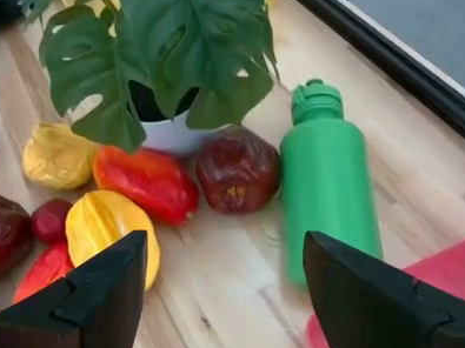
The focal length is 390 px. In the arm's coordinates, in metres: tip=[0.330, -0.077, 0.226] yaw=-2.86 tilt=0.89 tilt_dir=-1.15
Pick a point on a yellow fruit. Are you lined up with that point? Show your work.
Yellow fruit: at (111, 228)
Where the gripper would land, going straight down: (252, 347)
Gap right in the image: about -0.109 m
Gap up in the image: about 0.088 m
Image right, in the arm's axes = (cos(yaw), sin(yaw)) = (cos(-2.86), sin(-2.86)) = (-0.961, -0.278)
Image up, in the arm's axes = (-sin(yaw), cos(yaw)) = (0.278, -0.961)
Move = gap right * image right + gap up * image up = -0.109 * (-0.961, -0.278) + 0.088 * (0.278, -0.961) = (0.129, -0.054) m
Goal = tip + move = (0.330, -0.077) + (0.129, -0.054) = (0.459, -0.131) m
Length of the move = sqrt(0.129^2 + (-0.054)^2) = 0.140 m
Lined up (within 0.02 m)? 0.140 >= 0.02, so no
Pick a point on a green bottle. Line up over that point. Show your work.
Green bottle: at (329, 185)
Where the gripper would land, going straight down: (252, 347)
Gap right in the image: about 0.071 m
Gap up in the image: about 0.111 m
Image right, in the arm's axes = (cos(yaw), sin(yaw)) = (cos(-2.86), sin(-2.86)) = (-0.961, -0.278)
Image up, in the arm's axes = (-sin(yaw), cos(yaw)) = (0.278, -0.961)
Move = gap right * image right + gap up * image up = 0.071 * (-0.961, -0.278) + 0.111 * (0.278, -0.961) = (-0.037, -0.126) m
Goal = tip + move = (0.330, -0.077) + (-0.037, -0.126) = (0.293, -0.203) m
Length of the move = sqrt((-0.037)^2 + (-0.126)^2) = 0.131 m
Lined up to begin with (within 0.02 m)? 0.131 >= 0.02, so no
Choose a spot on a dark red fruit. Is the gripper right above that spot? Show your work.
Dark red fruit: at (233, 169)
Where the gripper would land, going straight down: (252, 347)
Gap right in the image: about -0.003 m
Gap up in the image: about 0.132 m
Image right, in the arm's axes = (cos(yaw), sin(yaw)) = (cos(-2.86), sin(-2.86)) = (-0.961, -0.278)
Image up, in the arm's axes = (-sin(yaw), cos(yaw)) = (0.278, -0.961)
Move = gap right * image right + gap up * image up = -0.003 * (-0.961, -0.278) + 0.132 * (0.278, -0.961) = (0.040, -0.126) m
Goal = tip + move = (0.330, -0.077) + (0.040, -0.126) = (0.370, -0.203) m
Length of the move = sqrt(0.040^2 + (-0.126)^2) = 0.132 m
Lined up (within 0.02 m)? 0.132 >= 0.02, so no
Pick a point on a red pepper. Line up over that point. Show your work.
Red pepper: at (146, 183)
Where the gripper would land, going straight down: (252, 347)
Gap right in the image: about -0.083 m
Gap up in the image: about 0.132 m
Image right, in the arm's axes = (cos(yaw), sin(yaw)) = (cos(-2.86), sin(-2.86)) = (-0.961, -0.278)
Image up, in the arm's axes = (-sin(yaw), cos(yaw)) = (0.278, -0.961)
Move = gap right * image right + gap up * image up = -0.083 * (-0.961, -0.278) + 0.132 * (0.278, -0.961) = (0.116, -0.104) m
Goal = tip + move = (0.330, -0.077) + (0.116, -0.104) = (0.446, -0.181) m
Length of the move = sqrt(0.116^2 + (-0.104)^2) = 0.156 m
Lined up to begin with (within 0.02 m)? 0.156 >= 0.02, so no
